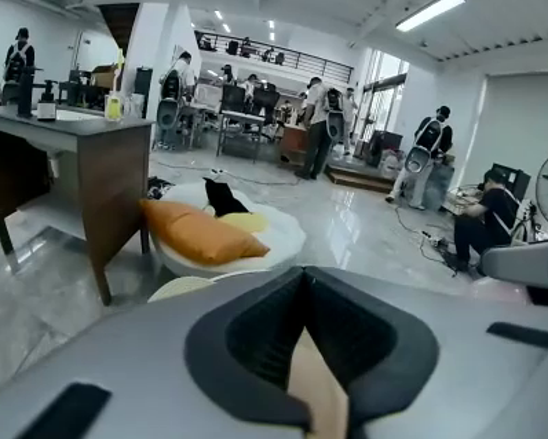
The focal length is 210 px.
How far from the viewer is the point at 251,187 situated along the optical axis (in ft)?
7.990

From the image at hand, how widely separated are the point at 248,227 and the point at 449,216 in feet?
10.992

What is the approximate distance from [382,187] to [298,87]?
11.327 feet

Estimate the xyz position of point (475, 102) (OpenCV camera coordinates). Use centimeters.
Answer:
(330.1, -171.8, 208.6)

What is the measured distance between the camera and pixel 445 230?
7.460 feet

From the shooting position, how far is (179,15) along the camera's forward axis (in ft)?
8.214

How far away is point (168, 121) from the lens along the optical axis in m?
2.779

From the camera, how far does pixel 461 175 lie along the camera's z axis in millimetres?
2683

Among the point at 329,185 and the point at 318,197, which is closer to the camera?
the point at 318,197

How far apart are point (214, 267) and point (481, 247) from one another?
2058mm

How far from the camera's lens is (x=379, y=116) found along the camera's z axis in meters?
4.659

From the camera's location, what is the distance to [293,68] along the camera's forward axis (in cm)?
440.5

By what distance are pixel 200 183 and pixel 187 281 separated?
1.123m

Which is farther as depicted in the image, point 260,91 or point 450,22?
point 260,91

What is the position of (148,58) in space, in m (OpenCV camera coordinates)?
(-2.645, -2.980, 3.035)

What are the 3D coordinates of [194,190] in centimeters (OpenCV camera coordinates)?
(-51.7, -17.3, 132.4)

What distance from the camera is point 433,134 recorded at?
2.277 meters

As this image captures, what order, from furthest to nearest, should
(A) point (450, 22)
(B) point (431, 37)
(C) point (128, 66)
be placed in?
(C) point (128, 66) → (B) point (431, 37) → (A) point (450, 22)

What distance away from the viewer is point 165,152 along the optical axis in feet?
9.603

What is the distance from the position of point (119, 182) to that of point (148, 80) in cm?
375.6

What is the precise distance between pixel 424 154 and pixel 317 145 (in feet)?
5.386

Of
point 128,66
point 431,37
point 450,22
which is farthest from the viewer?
point 128,66

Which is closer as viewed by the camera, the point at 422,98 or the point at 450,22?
the point at 450,22
